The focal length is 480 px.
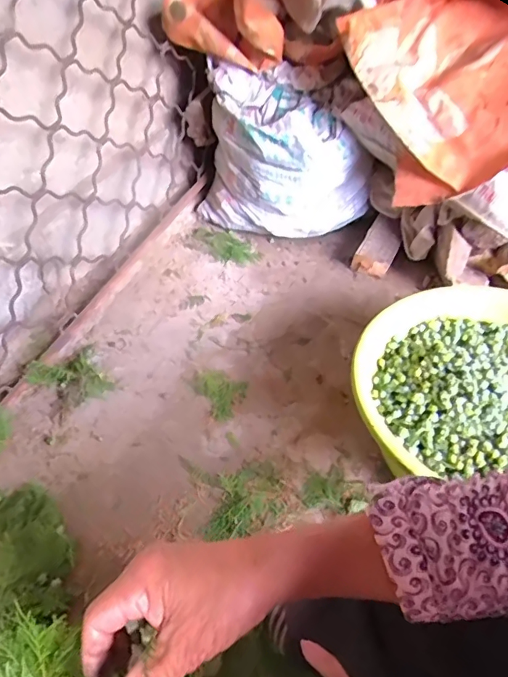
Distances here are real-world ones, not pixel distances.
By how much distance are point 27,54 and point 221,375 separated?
712 mm

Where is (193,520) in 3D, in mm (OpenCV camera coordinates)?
(-101, 304, 805)

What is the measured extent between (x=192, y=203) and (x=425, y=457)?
945mm

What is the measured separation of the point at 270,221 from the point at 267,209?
41 mm

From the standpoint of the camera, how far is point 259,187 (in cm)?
112.6

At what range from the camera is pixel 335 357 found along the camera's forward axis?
1028 millimetres

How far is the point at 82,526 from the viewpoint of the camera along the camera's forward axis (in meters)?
0.792

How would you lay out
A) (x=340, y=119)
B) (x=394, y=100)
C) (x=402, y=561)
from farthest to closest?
(x=340, y=119) → (x=394, y=100) → (x=402, y=561)

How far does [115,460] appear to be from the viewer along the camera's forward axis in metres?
0.879

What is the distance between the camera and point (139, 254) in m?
1.235

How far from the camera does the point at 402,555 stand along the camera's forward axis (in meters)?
0.300

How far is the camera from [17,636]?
2.158ft

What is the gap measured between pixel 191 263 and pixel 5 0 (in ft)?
2.080

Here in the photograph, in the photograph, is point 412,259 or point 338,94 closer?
point 338,94

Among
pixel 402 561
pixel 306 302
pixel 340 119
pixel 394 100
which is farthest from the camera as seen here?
pixel 306 302

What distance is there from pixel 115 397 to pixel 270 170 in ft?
1.957

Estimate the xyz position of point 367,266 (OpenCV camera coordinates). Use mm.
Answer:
(282, -180, 1195)

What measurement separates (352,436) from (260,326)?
340 mm

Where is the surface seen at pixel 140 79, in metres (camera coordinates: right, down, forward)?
(-0.279, -0.639, 1.186)

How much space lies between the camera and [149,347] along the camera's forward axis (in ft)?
3.500

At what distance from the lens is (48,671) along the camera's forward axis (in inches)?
10.93

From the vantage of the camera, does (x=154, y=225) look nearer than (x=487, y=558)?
No
